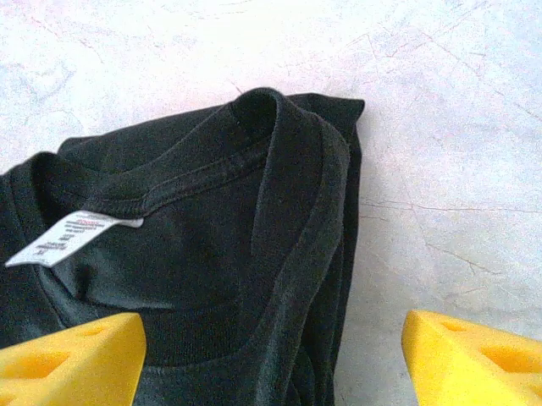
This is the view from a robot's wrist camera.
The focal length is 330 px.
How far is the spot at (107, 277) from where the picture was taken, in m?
It's 0.148 meters away.
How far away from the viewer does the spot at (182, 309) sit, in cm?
Roughly 13.5 centimeters from the viewpoint.
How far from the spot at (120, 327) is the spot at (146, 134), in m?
About 0.121 meters, straight-line.
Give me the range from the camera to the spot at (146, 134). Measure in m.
Approximately 0.177 meters.
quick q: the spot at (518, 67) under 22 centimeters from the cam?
Yes
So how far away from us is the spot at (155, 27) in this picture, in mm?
Approximately 243 millimeters.
